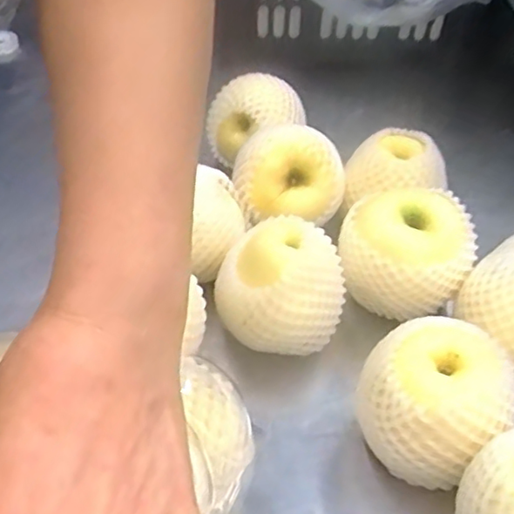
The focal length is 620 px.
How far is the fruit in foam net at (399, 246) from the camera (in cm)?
49.5
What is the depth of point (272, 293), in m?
0.418
